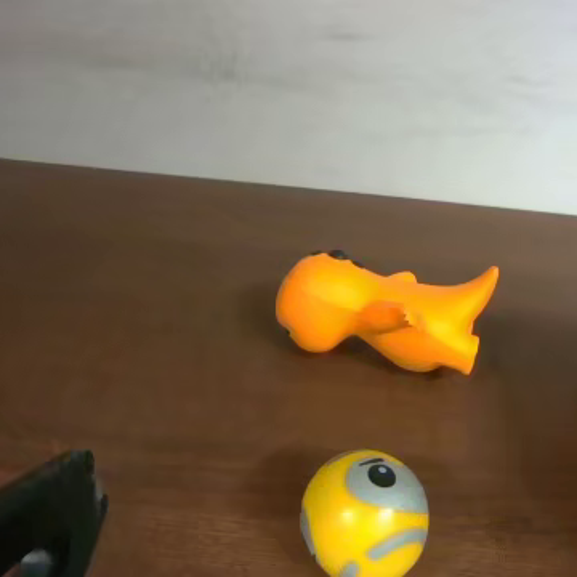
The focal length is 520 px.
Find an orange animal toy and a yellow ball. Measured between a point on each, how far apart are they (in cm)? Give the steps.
Orange animal toy: at (385, 310), depth: about 32.7 cm
Yellow ball: at (364, 512), depth: about 21.8 cm
Gap across the image: about 8.2 cm
Depth gap = 32.7 - 21.8 = 10.9 cm
Distance = sqrt(gap across the image^2 + depth gap^2) = sqrt(8.2^2 + 10.9^2) = 13.6 cm
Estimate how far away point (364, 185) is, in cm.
61.7
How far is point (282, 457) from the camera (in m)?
0.293
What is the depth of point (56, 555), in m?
0.082
